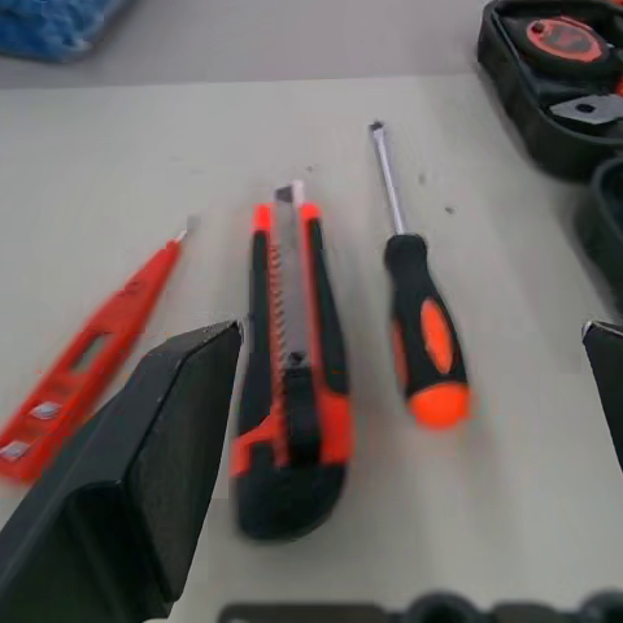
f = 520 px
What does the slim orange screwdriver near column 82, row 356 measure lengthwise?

10.7cm

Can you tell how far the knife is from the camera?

18.0cm

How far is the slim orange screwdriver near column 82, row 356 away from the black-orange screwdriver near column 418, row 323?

12.6cm

